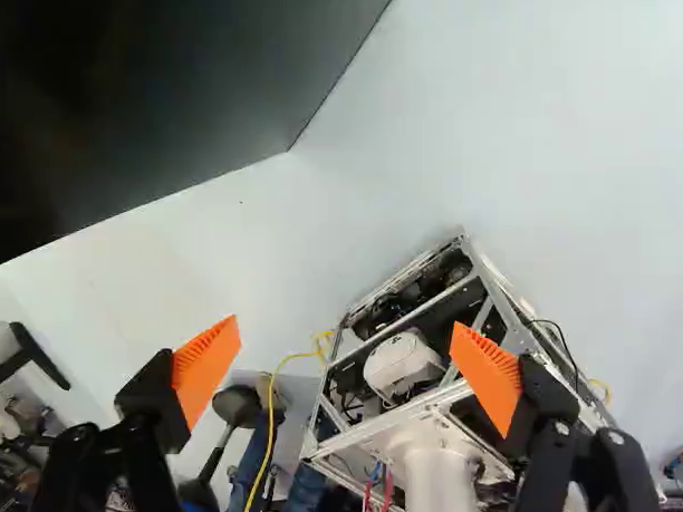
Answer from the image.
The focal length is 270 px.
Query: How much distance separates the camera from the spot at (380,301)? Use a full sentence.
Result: The spot at (380,301) is at a depth of 0.870 meters.
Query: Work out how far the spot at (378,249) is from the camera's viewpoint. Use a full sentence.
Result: The camera sees the spot at (378,249) at a depth of 0.913 meters.
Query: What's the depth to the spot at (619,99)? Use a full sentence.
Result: The distance from the camera to the spot at (619,99) comes out to 0.637 meters.
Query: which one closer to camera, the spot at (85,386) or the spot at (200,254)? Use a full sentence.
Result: Of the spot at (85,386) and the spot at (200,254), the lower depth value goes to the spot at (200,254).
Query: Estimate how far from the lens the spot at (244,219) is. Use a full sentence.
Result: The spot at (244,219) sits 0.949 meters from the camera.
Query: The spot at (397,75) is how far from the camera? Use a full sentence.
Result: From where the picture was taken, the spot at (397,75) is about 0.706 meters away.
